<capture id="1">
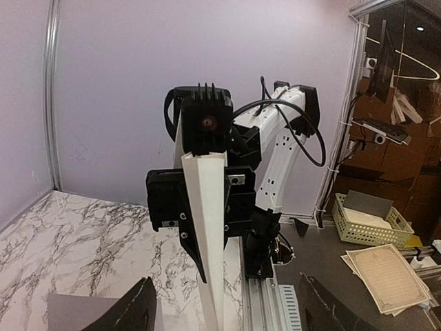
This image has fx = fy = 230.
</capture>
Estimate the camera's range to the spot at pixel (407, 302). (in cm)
40.5 cm
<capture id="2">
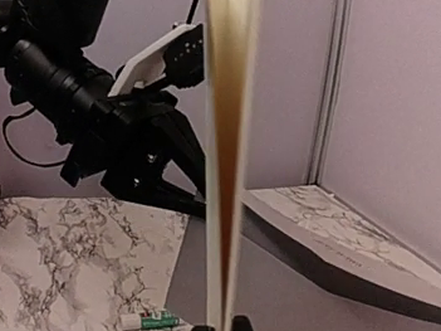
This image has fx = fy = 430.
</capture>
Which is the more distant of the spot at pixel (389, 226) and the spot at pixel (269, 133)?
the spot at pixel (269, 133)
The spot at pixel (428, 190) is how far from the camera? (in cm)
75.5 cm
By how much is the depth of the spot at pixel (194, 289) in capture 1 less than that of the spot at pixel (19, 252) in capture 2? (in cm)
14.3 cm
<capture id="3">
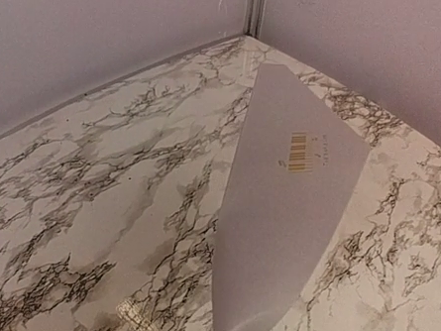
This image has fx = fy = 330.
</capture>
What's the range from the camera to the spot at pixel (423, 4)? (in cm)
49.8 cm
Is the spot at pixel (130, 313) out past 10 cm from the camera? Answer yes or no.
yes
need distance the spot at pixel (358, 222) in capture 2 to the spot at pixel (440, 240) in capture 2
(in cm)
18.1 cm
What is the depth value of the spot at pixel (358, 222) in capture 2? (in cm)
85.9 cm
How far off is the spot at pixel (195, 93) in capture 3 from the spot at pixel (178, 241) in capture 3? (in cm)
30.1 cm
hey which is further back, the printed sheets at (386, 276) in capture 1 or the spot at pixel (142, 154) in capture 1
the spot at pixel (142, 154) in capture 1
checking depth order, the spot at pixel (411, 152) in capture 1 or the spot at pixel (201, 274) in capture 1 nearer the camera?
the spot at pixel (201, 274) in capture 1
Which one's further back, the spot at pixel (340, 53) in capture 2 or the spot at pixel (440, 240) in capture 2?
the spot at pixel (340, 53) in capture 2
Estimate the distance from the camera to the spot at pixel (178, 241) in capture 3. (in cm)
37.9 cm
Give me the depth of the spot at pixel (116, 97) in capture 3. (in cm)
56.9 cm
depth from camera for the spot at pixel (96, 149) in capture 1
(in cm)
73.5 cm
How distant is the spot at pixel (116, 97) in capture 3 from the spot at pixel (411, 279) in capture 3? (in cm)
54.1 cm
